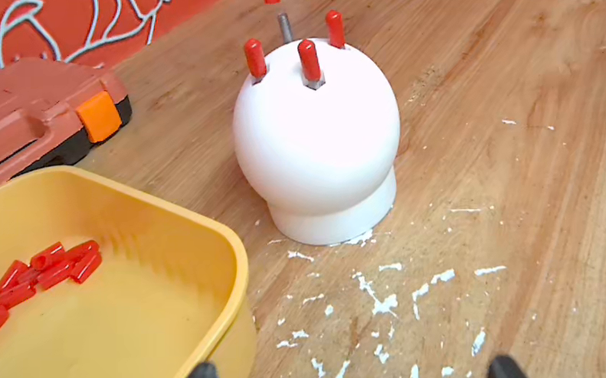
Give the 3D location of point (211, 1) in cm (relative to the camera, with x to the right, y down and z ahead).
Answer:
(-15.9, -31.4, 88.6)

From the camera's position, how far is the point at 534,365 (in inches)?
10.94

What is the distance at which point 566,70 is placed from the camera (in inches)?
17.88

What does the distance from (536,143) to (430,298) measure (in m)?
0.161

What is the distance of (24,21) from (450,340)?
626 millimetres

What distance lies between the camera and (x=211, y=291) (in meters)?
0.348

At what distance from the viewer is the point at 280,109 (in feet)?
1.073

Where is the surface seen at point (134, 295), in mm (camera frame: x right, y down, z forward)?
(-114, 64, 384)

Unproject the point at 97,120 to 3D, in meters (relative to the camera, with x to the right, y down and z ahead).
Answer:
(-0.206, -0.069, 0.537)

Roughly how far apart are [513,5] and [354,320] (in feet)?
1.401

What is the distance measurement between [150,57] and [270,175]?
0.436 meters

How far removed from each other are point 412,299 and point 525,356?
0.069m

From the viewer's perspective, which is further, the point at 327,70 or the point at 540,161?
the point at 540,161

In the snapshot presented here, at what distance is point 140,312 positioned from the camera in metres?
0.370

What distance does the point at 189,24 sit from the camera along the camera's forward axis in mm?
754

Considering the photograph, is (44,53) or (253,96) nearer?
(253,96)

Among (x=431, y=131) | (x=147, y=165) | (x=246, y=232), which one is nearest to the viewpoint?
(x=246, y=232)

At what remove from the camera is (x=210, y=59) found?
64.9 cm

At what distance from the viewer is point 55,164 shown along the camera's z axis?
0.520 meters

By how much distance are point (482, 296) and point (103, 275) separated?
26.7 cm

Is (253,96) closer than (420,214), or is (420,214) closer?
(253,96)

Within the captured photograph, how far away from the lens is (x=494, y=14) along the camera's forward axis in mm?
567

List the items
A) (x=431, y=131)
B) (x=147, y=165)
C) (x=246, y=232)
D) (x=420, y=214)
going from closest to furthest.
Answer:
(x=420, y=214), (x=246, y=232), (x=431, y=131), (x=147, y=165)
